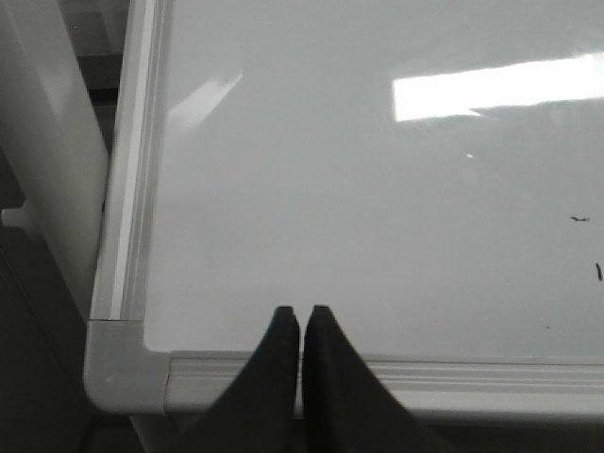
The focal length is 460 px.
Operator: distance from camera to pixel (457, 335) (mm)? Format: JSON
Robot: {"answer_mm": 156}
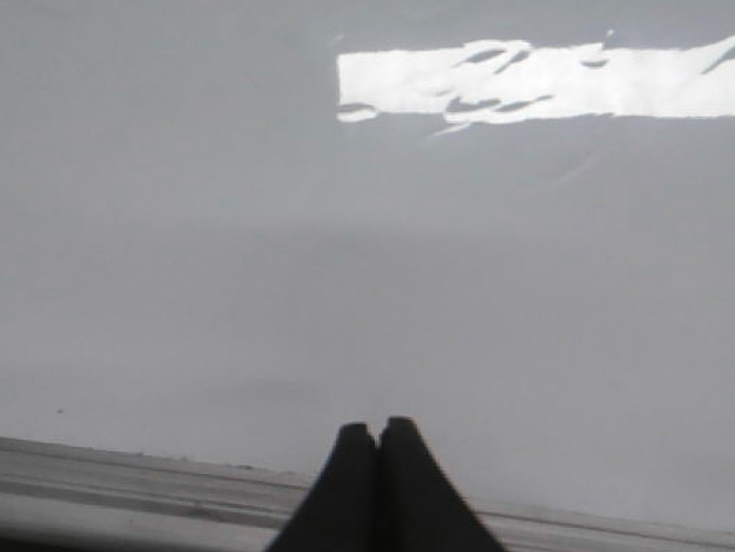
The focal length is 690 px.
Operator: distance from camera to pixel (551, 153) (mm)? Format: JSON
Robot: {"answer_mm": 174}
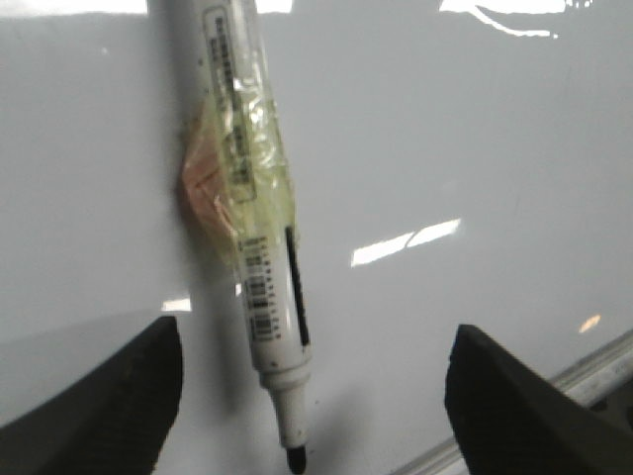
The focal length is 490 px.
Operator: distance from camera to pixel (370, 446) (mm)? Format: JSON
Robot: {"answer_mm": 157}
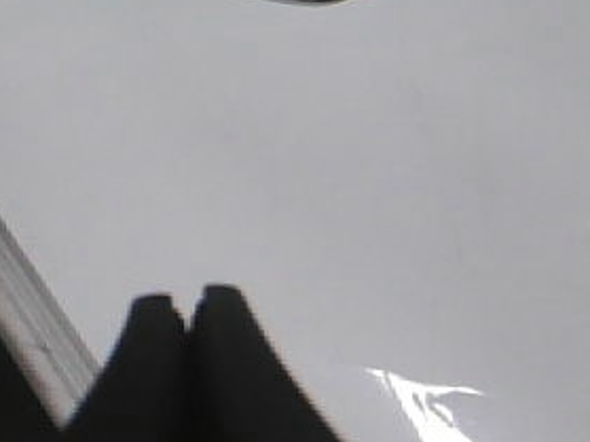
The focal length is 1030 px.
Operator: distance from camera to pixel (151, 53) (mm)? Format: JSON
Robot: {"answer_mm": 314}
